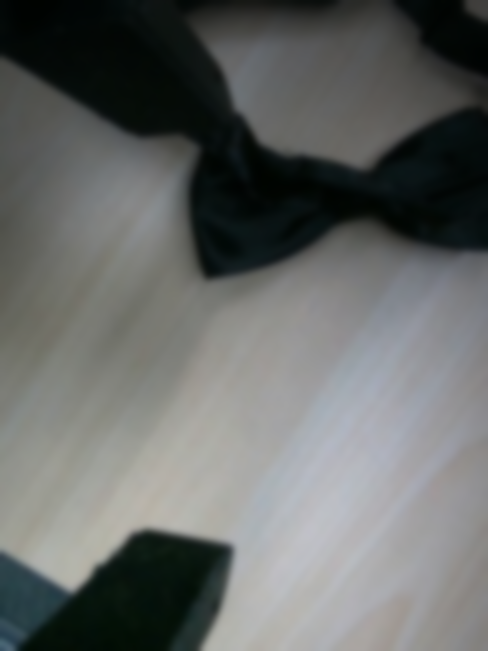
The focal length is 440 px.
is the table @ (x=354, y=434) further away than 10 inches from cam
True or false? False
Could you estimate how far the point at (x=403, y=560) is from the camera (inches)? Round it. 6 inches
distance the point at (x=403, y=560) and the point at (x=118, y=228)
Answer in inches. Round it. 6 inches
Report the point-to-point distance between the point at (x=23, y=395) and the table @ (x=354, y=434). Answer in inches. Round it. 4 inches
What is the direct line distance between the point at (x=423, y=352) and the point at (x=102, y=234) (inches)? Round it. 5 inches
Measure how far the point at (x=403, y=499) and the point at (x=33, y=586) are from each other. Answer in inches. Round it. 5 inches
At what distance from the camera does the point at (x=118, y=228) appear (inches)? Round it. 6 inches
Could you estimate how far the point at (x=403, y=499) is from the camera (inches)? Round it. 6 inches
